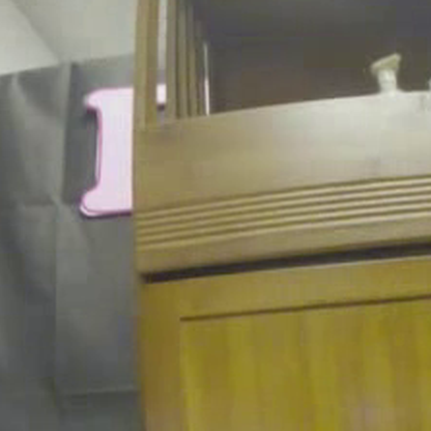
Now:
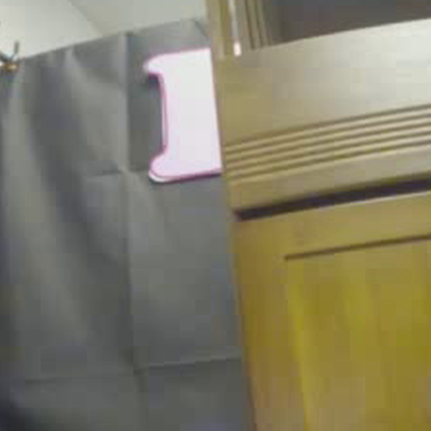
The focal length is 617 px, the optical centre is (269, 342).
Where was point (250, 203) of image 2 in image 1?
[154, 268]
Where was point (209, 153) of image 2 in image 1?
[138, 190]
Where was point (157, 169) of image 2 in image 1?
[88, 203]
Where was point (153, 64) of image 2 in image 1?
[93, 98]
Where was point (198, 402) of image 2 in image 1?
[112, 429]
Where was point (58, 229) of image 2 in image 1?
out of view
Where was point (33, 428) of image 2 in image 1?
out of view
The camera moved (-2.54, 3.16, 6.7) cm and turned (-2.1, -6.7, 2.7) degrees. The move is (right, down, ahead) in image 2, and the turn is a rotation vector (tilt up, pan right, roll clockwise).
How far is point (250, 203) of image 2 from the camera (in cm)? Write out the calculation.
In image 1: (154, 268)
Lens distortion: too large to triangulate
Estimated depth ≈ 44.6 cm
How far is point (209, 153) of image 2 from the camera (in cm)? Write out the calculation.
In image 1: (138, 190)
Lens distortion: too large to triangulate
Estimated depth ≈ 113.2 cm
